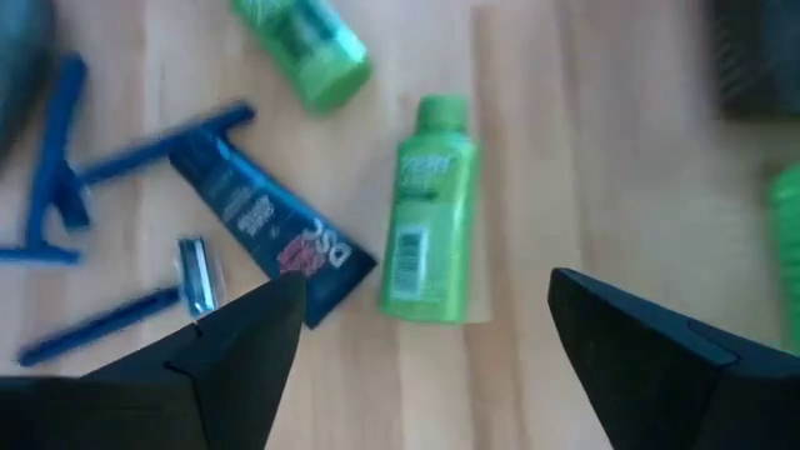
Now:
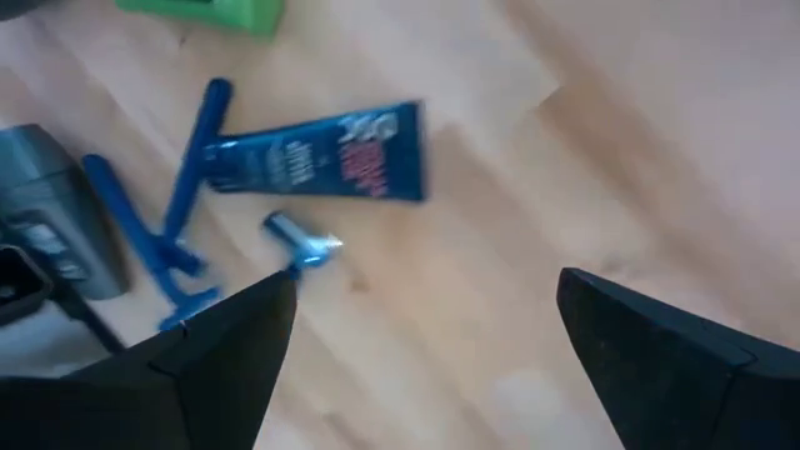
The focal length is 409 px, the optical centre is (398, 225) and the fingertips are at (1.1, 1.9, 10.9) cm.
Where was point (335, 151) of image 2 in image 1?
[290, 234]
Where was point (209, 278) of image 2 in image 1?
[82, 241]
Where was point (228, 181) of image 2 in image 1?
[193, 171]
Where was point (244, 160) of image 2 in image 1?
[220, 173]
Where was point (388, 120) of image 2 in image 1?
[342, 252]
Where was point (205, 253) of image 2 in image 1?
[100, 217]
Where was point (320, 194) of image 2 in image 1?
[250, 253]
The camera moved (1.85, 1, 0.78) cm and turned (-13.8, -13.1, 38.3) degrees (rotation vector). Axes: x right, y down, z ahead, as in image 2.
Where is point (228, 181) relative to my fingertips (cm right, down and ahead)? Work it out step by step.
Same point in image 1: (193, 171)
Lens distortion: small
Corrected for the turn = (193, 171) rotated by (13.8, 13.1, -38.3) degrees = (270, 187)
Shift in x = 270 - 228 = 42 px
Pixels from centre = 270 - 398 = -128 px
Depth = (focal length * move right - pixels from centre * move ahead) / shift = (409 * 1.85 - (-128) * 0.78) / 42 = (756.65 - (-99.84)) / 42 = 856.49 / 42 = 20.4 cm
Right of the camera = (x - centre x) * depth / focal length = (228 - 398) * 20.4 / 409 = -8.5 cm
Down from the camera = (y - centre y) * depth / focal length = (181 - 225) * 20.4 / 409 = -2.2 cm
Offset = (right, down, depth) - fingertips = (-8.5, -2.2, 20.4) - (1.1, 1.9, 10.9) = (-9.6, -4.1, 9.5) cm
Would closing now pinch that exact spot? no
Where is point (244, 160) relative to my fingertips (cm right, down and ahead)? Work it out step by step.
Same point in image 1: (220, 173)
Lens distortion: small
Corrected for the turn = (220, 173) rotated by (13.8, 13.1, -38.3) degrees = (289, 172)
Shift in x = 289 - 244 = 45 px
Pixels from centre = 289 - 398 = -109 px
Depth = (focal length * move right - pixels from centre * move ahead) / shift = (409 * 1.85 - (-109) * 0.78) / 45 = (756.65 - (-85.02)) / 45 = 841.67 / 45 = 18.7 cm
Right of the camera = (x - centre x) * depth / focal length = (244 - 398) * 18.7 / 409 = -7.0 cm
Down from the camera = (y - centre y) * depth / focal length = (160 - 225) * 18.7 / 409 = -3.0 cm
Offset = (right, down, depth) - fingertips = (-7.0, -3.0, 18.7) - (1.1, 1.9, 10.9) = (-8.1, -4.9, 7.8) cm
Would closing now pinch that exact spot? no
